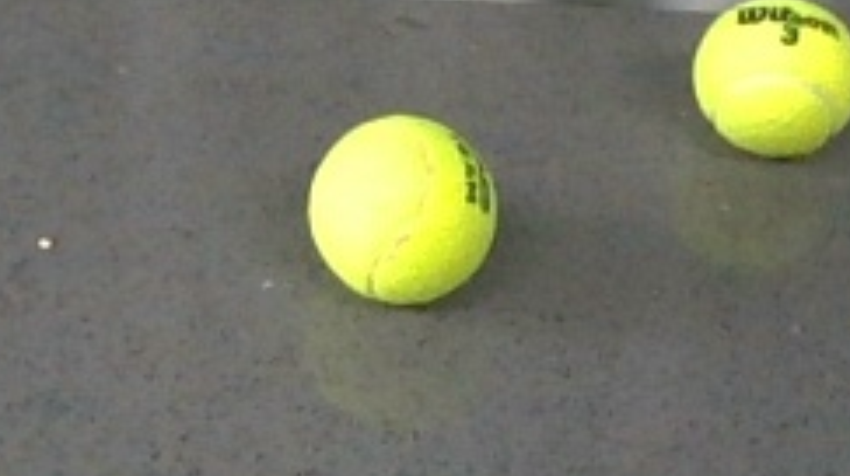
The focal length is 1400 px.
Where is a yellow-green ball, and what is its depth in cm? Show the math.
Location: (400, 204)
Edges: (309, 210), (494, 210)
Size in pixels = 494 - 309 = 185 px
Actual size: about 6.6 cm
Distance from the camera = focal length * actual size / size in pixels = 1400 * 6.6 / 185 = 49.9 cm
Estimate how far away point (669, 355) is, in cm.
49.7
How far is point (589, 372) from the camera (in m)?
0.487
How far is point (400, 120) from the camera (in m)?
0.504
